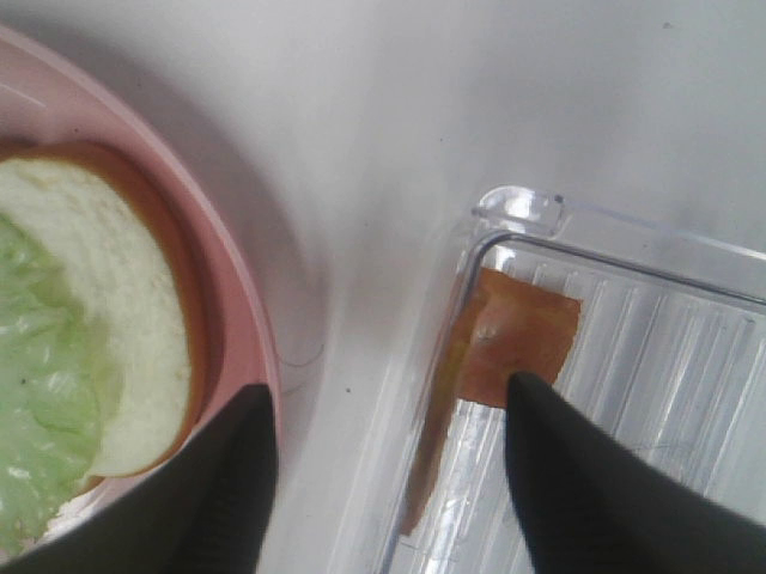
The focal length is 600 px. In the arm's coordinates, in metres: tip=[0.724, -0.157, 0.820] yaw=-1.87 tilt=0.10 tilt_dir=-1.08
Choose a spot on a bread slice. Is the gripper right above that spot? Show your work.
Bread slice: pixel (76, 196)
Where the gripper would land: (361, 295)
Offset right in the image: about -0.075 m
Offset up in the image: about 0.036 m
Image right, in the arm's axes = (cos(yaw), sin(yaw)) = (cos(-1.87), sin(-1.87)) = (-0.295, -0.956)
Image up, in the arm's axes = (-sin(yaw), cos(yaw)) = (0.956, -0.295)
Move = offset right * image right + offset up * image up = -0.075 * (-0.295, -0.956) + 0.036 * (0.956, -0.295) = (0.057, 0.061) m
Goal = tip + move = (0.724, -0.157) + (0.057, 0.061) = (0.781, -0.096) m
Distance to move = sqrt(0.057^2 + 0.061^2) = 0.083 m
Lined up (within 0.02 m)? 0.083 >= 0.02, so no
